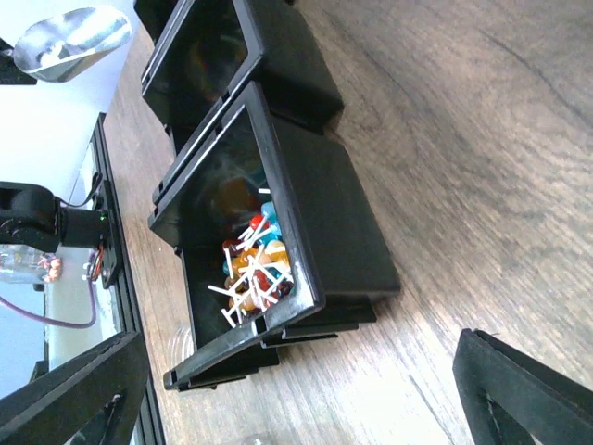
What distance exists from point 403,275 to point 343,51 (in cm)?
15.8

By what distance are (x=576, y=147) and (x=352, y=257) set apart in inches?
4.03

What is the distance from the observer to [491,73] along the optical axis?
173 millimetres

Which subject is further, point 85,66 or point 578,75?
point 85,66

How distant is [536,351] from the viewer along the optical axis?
147mm

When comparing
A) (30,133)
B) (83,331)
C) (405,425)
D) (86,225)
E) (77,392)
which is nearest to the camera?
(77,392)

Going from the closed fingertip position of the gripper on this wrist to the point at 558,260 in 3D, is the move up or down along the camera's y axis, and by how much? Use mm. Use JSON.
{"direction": "up", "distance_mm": 19}

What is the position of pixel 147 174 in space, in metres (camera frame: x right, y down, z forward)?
(-0.205, -0.067, 0.503)

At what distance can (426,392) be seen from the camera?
0.584 ft

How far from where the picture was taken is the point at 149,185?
0.492m

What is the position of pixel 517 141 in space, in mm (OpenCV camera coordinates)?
(100, -36, 161)

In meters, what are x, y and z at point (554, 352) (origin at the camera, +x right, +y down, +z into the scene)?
(0.103, 0.052, 0.142)

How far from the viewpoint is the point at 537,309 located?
0.148m

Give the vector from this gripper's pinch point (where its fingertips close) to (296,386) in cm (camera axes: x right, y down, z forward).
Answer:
(0.0, 7.6, 14.8)

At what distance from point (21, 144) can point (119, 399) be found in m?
0.880

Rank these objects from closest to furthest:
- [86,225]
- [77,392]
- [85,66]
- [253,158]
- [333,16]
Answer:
[77,392]
[253,158]
[333,16]
[85,66]
[86,225]

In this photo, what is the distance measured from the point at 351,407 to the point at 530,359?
0.520ft

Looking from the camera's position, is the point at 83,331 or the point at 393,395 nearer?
the point at 393,395

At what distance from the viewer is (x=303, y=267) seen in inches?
5.43

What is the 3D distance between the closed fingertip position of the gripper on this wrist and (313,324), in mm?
68

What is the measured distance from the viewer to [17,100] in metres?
0.687

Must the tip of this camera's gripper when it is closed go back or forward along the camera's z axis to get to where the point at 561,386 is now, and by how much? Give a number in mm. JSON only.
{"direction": "back", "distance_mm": 33}

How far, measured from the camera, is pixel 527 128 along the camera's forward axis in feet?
0.520

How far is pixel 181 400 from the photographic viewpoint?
360 mm

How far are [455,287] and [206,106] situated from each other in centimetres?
26.9

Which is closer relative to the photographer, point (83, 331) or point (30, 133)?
point (83, 331)

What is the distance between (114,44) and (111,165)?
34.9 centimetres
